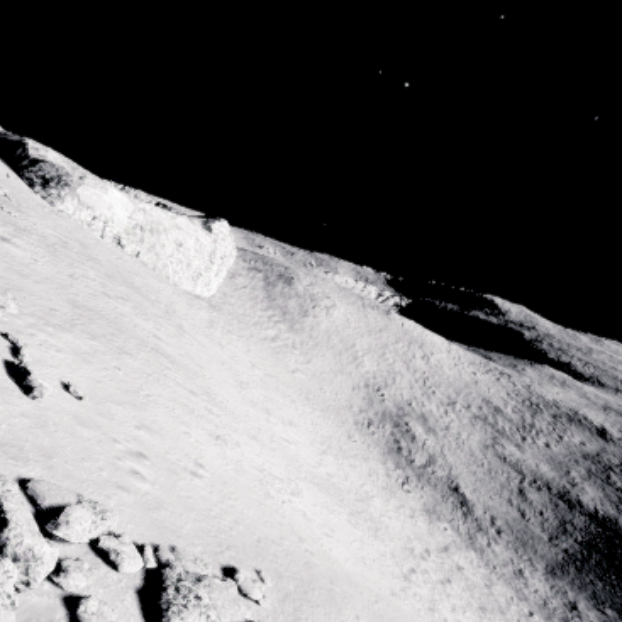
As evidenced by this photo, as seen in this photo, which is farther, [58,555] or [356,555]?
[356,555]

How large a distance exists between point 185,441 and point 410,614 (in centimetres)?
1146

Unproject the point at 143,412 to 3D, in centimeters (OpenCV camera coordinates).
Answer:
(-547, 328, 1811)

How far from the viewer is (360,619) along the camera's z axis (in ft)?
57.6

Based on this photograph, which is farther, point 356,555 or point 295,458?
point 295,458

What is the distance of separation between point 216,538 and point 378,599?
9.02 metres

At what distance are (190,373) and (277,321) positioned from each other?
35.9 m

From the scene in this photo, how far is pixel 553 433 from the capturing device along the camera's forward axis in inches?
2792

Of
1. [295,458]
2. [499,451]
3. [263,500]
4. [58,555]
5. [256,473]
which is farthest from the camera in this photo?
[499,451]

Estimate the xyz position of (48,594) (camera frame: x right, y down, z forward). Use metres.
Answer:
(-4.02, 4.30, 8.72)

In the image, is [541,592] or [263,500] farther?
[541,592]

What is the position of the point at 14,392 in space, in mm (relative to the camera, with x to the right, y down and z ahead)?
(-7113, 1919, 13284)

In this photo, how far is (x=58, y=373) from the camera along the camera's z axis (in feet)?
52.0

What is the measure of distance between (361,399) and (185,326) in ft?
83.3

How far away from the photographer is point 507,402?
7699 cm

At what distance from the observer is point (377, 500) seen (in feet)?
123

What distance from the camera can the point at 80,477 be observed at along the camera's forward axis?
1232cm

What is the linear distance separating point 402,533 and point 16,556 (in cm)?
2932

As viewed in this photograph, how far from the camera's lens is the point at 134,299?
3198 cm

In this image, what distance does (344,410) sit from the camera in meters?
53.2

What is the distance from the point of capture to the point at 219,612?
11155mm

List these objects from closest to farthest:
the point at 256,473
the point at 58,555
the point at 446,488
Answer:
1. the point at 58,555
2. the point at 256,473
3. the point at 446,488

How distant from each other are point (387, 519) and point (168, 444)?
21.1 metres
